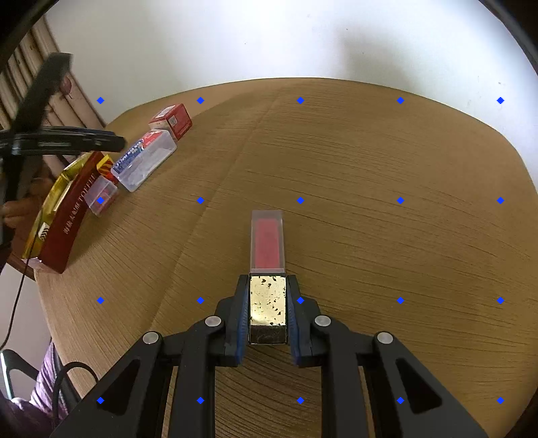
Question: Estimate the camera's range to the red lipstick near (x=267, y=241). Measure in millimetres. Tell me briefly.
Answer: I'd estimate 118 mm.

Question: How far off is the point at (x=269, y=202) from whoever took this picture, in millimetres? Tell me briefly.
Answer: The depth is 153 mm.

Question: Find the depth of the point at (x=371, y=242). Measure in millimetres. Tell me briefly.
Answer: 121 mm from the camera.

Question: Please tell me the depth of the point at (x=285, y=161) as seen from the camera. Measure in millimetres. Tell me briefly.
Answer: About 175 mm from the camera.

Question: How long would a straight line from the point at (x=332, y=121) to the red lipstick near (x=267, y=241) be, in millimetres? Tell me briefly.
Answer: It's about 158 mm.

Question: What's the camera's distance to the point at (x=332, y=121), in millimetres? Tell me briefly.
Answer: Looks like 193 mm.

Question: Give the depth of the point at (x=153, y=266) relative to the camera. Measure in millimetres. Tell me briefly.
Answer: Approximately 150 mm.

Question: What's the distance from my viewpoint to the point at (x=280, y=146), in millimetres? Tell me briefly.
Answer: 188 mm, roughly.

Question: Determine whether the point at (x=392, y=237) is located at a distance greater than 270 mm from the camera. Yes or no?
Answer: No.

